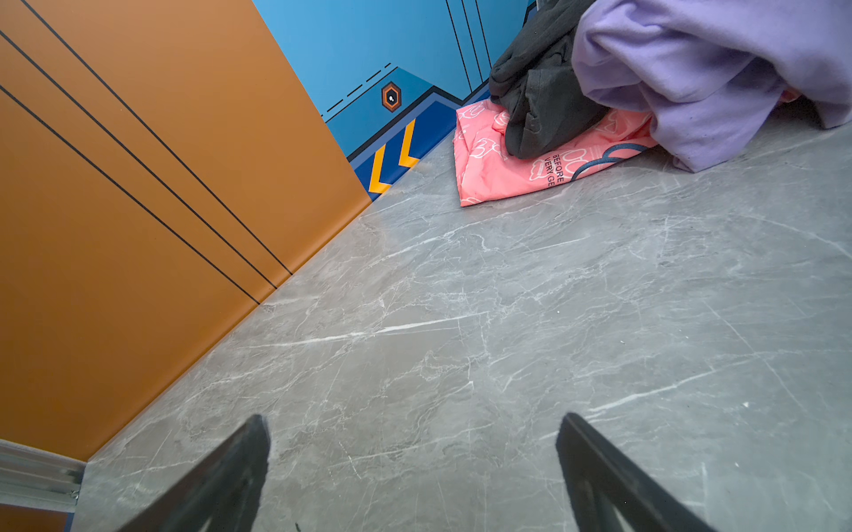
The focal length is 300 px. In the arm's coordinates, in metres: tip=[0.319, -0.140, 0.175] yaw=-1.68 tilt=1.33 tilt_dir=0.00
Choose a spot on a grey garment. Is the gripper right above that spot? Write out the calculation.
Grey garment: at (534, 84)
Spot straight below the gripper: (516, 525)
Error right in the picture ~ 0.137 m
Error up in the picture ~ 0.357 m
Picture right, in the arm's axes = (cos(yaw), sin(yaw)) = (cos(-1.68), sin(-1.68)) = (-0.109, -0.994)
Picture up, in the arm's axes = (-sin(yaw), cos(yaw)) = (0.994, -0.109)
Move = error right * picture right + error up * picture up = 0.137 * (-0.109, -0.994) + 0.357 * (0.994, -0.109) = (0.340, -0.175) m
Target = tip + move = (0.319, -0.140) + (0.340, -0.175) = (0.659, -0.315) m
Distance to move = sqrt(0.340**2 + (-0.175)**2) = 0.382 m
Lined up (within 0.02 m)? 0.382 >= 0.02, so no
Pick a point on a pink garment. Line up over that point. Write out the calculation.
Pink garment: at (492, 176)
Spot straight below the gripper: (516, 525)
Error right in the picture ~ 0.062 m (as if seen from straight overhead; perspective puts the point's pixel left of the landing spot)
Error up in the picture ~ 0.331 m
Picture right, in the arm's axes = (cos(yaw), sin(yaw)) = (cos(-1.68), sin(-1.68)) = (-0.109, -0.994)
Picture up, in the arm's axes = (-sin(yaw), cos(yaw)) = (0.994, -0.109)
Move = error right * picture right + error up * picture up = 0.062 * (-0.109, -0.994) + 0.331 * (0.994, -0.109) = (0.322, -0.098) m
Target = tip + move = (0.319, -0.140) + (0.322, -0.098) = (0.641, -0.238) m
Distance to move = sqrt(0.322**2 + (-0.098)**2) = 0.337 m
Lined up already (within 0.02 m)? 0.337 >= 0.02, so no
